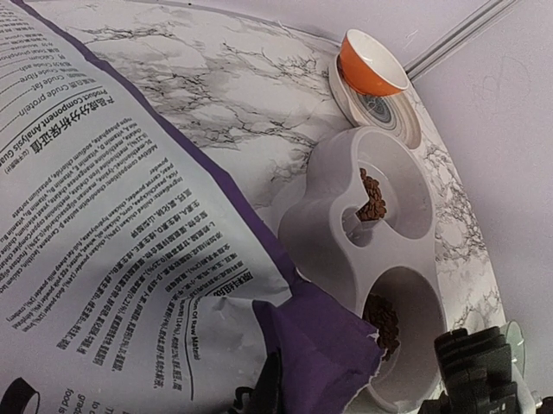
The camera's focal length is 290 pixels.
Question: closer to camera: point <152, 41> or the grey double-bowl feeder @ <328, 241>?
Answer: the grey double-bowl feeder @ <328, 241>

Question: Please report how much more distance separates the camera from point <494, 250> than from point <338, 241>.
Answer: 302 millimetres

Question: From the grey double-bowl feeder @ <328, 241>, how far is point <338, 241>?
Answer: 7 millimetres

Question: Find the distance between point <152, 41> and point <494, 250>.
Answer: 701 millimetres

Question: For this image, is the camera closer to point <199, 379> or not, when compared with point <155, 210>? Answer yes or no.
Answer: yes

